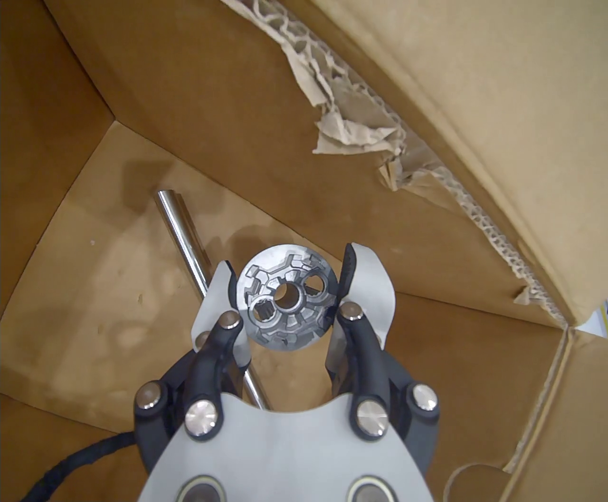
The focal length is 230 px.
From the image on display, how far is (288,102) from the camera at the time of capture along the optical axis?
7.1 cm

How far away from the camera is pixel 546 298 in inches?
4.14

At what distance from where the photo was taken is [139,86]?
101 mm

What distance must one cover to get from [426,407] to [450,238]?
0.070m

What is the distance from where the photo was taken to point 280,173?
0.396 ft

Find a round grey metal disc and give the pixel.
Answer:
(285,297)

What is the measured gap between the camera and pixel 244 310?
4.22 inches

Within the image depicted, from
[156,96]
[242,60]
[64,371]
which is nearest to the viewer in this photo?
[242,60]

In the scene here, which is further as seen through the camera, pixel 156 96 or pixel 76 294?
pixel 76 294

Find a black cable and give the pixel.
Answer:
(71, 456)

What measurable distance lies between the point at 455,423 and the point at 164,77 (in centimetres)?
25.1

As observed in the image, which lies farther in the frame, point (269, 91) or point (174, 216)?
point (174, 216)

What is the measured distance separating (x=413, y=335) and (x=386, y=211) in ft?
0.483

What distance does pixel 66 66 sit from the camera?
95 millimetres

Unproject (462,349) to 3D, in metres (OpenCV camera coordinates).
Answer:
(0.122, 0.070, 0.163)

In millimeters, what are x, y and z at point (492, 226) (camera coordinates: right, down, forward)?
(73, -10, 82)

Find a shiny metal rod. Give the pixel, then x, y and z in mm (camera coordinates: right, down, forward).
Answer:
(183, 228), at (-85, -17, 171)

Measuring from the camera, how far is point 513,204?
0.242 ft

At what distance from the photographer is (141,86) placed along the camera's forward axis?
0.327 feet

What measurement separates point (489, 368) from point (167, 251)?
24.4 centimetres
